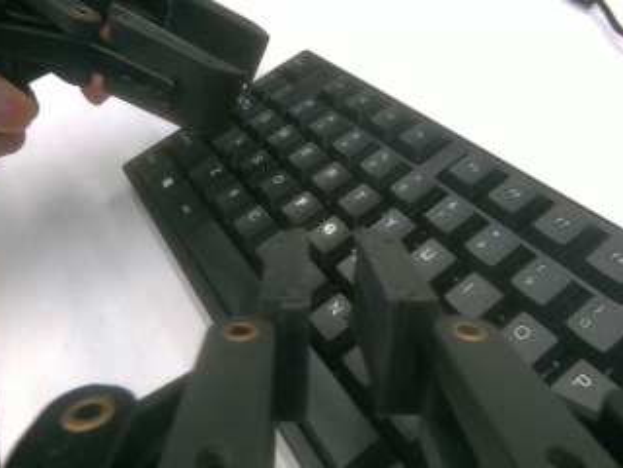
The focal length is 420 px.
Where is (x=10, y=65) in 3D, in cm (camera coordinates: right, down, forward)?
(-9.7, -5.4, 13.1)

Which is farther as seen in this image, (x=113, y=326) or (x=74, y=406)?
(x=113, y=326)

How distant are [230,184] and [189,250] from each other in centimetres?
3.7

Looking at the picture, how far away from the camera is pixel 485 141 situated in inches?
8.12

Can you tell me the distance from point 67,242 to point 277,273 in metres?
0.185

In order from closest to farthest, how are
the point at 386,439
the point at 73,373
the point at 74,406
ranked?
1. the point at 74,406
2. the point at 386,439
3. the point at 73,373

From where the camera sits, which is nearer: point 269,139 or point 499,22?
point 269,139

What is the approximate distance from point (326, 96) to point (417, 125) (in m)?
0.054

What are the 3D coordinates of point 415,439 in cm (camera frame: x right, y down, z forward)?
(2.8, 5.6, 11.6)

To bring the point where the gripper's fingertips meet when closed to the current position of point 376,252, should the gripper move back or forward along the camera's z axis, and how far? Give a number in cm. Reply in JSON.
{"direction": "back", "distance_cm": 2.6}

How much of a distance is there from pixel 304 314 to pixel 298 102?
6.67 inches

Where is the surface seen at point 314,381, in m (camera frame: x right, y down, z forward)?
(0.001, 0.046, 0.134)

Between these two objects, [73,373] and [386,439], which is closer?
[386,439]

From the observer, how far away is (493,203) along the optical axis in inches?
6.15

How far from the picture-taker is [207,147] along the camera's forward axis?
8.46 inches

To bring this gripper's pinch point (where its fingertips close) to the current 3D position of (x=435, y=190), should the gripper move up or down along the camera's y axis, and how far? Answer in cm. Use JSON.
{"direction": "up", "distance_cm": 2.3}

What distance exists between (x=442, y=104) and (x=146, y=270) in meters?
0.174

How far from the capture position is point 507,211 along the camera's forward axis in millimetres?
153

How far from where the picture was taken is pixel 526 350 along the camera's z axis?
0.124 metres

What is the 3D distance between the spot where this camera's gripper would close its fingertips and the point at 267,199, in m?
0.078

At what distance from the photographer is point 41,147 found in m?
0.280

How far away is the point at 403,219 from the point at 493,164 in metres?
0.042

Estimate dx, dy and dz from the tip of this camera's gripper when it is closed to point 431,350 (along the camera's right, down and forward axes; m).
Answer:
(0.015, 0.012, -0.045)

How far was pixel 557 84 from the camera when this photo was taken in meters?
0.220

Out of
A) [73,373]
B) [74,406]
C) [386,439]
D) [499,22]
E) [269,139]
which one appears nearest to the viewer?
[74,406]

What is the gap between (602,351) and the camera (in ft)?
0.391

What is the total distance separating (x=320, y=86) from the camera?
0.227m
